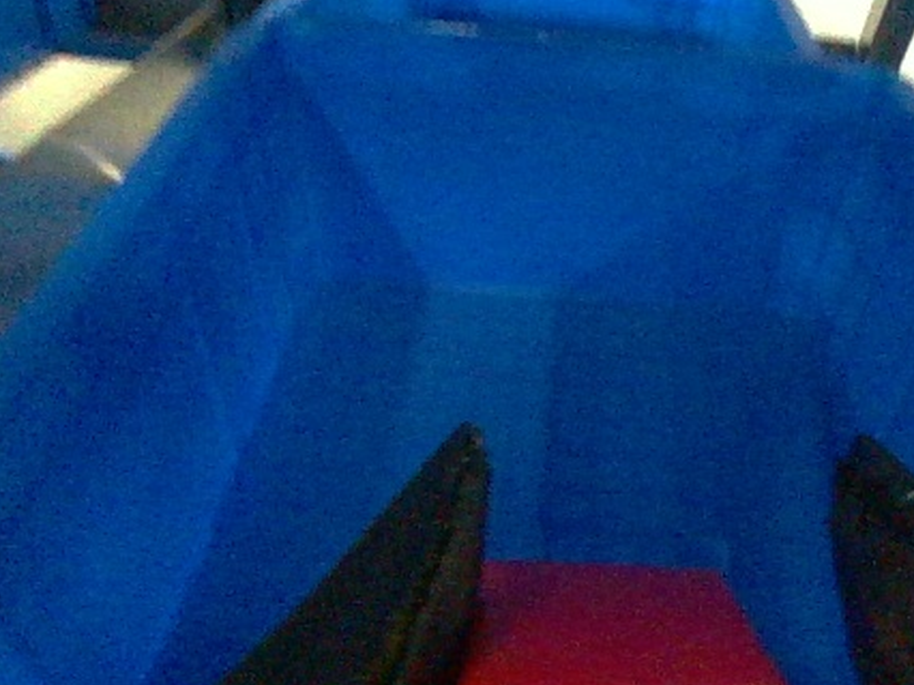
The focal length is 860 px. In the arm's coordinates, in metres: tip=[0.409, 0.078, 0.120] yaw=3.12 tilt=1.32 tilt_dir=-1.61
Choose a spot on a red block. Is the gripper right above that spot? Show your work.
Red block: at (627, 677)
Going straight down, the gripper lands: below the image
Offset right in the image ≈ -0.004 m
Offset up in the image ≈ -0.026 m (measured parallel to the ground, though from here the point appears above the landing spot)
Image right, in the arm's axes = (cos(yaw), sin(yaw)) = (cos(3.12), sin(3.12)) = (-1.000, 0.022)
Image up, in the arm's axes = (-sin(yaw), cos(yaw)) = (-0.022, -1.000)
Move = offset right * image right + offset up * image up = -0.004 * (-1.000, 0.022) + (-0.026) * (-0.022, -1.000) = (0.005, 0.026) m
New position = tip + move = (0.409, 0.078) + (0.005, 0.026) = (0.414, 0.104) m
Length of the move = sqrt(0.005^2 + 0.026^2) = 0.026 m
Lined up (within 0.02 m)? 0.026 >= 0.02, so no
